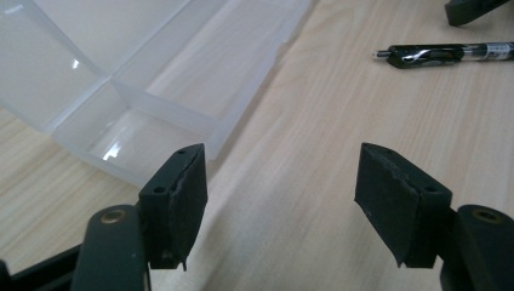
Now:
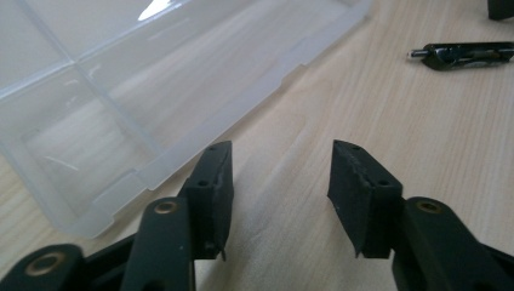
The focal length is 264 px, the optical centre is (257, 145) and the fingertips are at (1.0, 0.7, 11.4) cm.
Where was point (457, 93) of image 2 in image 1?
[415, 88]
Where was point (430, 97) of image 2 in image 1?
[391, 91]
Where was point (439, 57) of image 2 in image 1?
[400, 57]
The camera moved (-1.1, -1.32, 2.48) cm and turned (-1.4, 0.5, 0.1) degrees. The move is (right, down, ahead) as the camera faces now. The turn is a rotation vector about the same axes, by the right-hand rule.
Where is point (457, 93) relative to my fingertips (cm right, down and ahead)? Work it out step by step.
Match in image 1: (415, 88)
Lens distortion: small
Corrected for the turn = (415, 88) rotated by (1.4, -0.5, -0.1) degrees = (413, 81)
Shift in x = 413 - 457 = -44 px
Pixels from centre = 413 - 257 = 156 px
Depth = (focal length * move right - pixels from centre * move ahead) / shift = (264 * (-1.1) - 156 * 2.48) / (-44) = (-290.4 - 386.88) / (-44) = -677.28 / (-44) = 15.4 cm
Right of the camera = (x - centre x) * depth / focal length = (457 - 257) * 15.4 / 264 = 11.7 cm
Down from the camera = (y - centre y) * depth / focal length = (93 - 145) * 15.4 / 264 = -3.0 cm
Offset = (right, down, depth) - fingertips = (11.7, -3.0, 15.4) - (1.0, 0.7, 11.4) = (10.7, -3.7, 4.0) cm
Between the fingers? no
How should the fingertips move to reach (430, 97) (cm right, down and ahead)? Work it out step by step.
Match in image 1: (391, 91)
Lens distortion: small
Corrected for the turn = (391, 91) rotated by (1.4, -0.5, -0.1) degrees = (389, 84)
Shift in x = 389 - 430 = -41 px
Pixels from centre = 389 - 257 = 132 px
Depth = (focal length * move right - pixels from centre * move ahead) / shift = (264 * (-1.1) - 132 * 2.48) / (-41) = (-290.4 - 327.36) / (-41) = -617.76 / (-41) = 15.1 cm
Right of the camera: about 10.1 cm
Down from the camera: about -2.8 cm
Offset = (right, down, depth) - fingertips = (10.1, -2.8, 15.1) - (1.0, 0.7, 11.4) = (9.1, -3.5, 3.7) cm
Between the fingers? no
